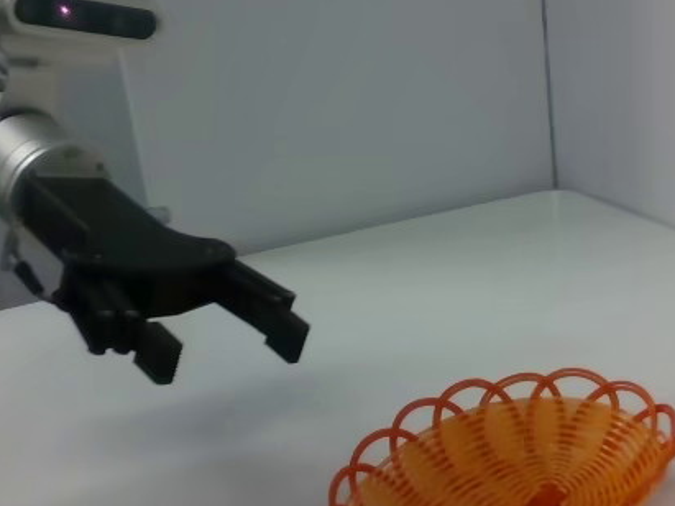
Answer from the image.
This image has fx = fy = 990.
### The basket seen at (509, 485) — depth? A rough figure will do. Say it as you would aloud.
forty-nine centimetres

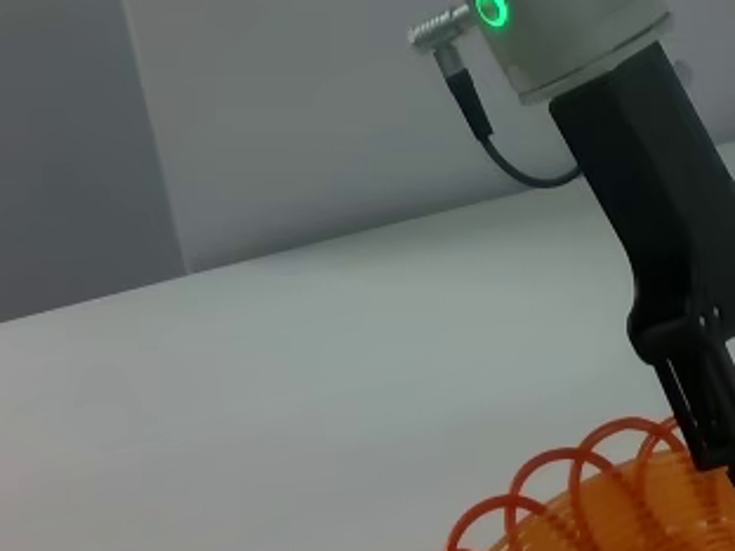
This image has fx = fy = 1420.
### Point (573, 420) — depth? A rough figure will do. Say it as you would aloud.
sixty-one centimetres

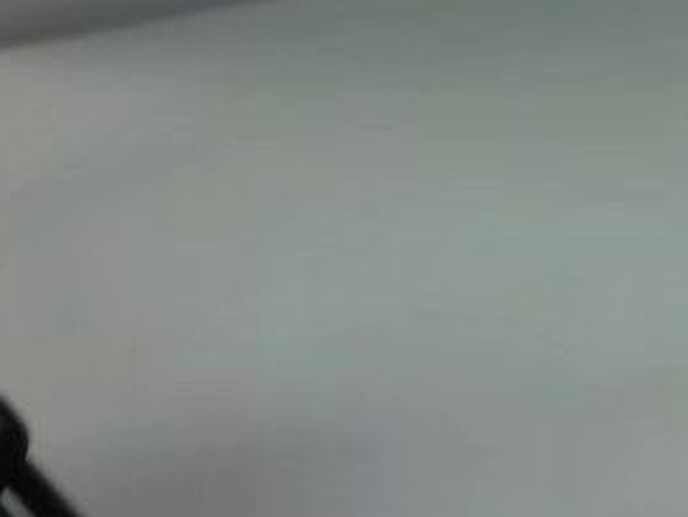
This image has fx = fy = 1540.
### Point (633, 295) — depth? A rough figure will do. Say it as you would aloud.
forty-seven centimetres

